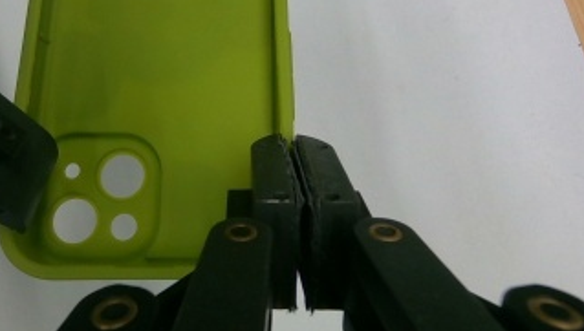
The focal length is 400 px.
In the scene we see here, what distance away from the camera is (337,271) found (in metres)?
0.077

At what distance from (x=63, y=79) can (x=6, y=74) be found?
145mm

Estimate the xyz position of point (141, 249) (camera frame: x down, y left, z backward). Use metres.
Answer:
(0.021, 0.037, -0.097)

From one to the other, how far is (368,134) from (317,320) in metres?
0.120

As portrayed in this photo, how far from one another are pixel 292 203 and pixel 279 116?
39 millimetres

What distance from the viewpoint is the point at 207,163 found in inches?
4.14

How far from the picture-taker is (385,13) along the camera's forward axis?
277 millimetres

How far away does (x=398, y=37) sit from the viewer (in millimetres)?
278

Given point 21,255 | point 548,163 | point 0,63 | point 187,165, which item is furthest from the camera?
point 548,163

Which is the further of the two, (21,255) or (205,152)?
(205,152)

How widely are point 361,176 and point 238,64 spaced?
16.1cm

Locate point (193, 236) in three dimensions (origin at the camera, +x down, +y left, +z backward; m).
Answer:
(0.018, 0.025, -0.100)

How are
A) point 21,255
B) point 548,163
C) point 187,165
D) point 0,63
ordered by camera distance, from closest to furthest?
point 21,255 → point 187,165 → point 0,63 → point 548,163

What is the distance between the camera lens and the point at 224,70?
114 mm

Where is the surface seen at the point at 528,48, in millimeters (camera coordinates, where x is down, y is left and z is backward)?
(-87, -174, -307)

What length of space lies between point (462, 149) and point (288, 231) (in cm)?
24.0

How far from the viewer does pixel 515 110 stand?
0.979 ft

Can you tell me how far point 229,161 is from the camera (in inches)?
4.20

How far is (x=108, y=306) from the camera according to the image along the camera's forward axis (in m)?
0.053

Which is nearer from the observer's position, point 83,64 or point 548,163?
point 83,64

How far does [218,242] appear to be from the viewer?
0.210 feet
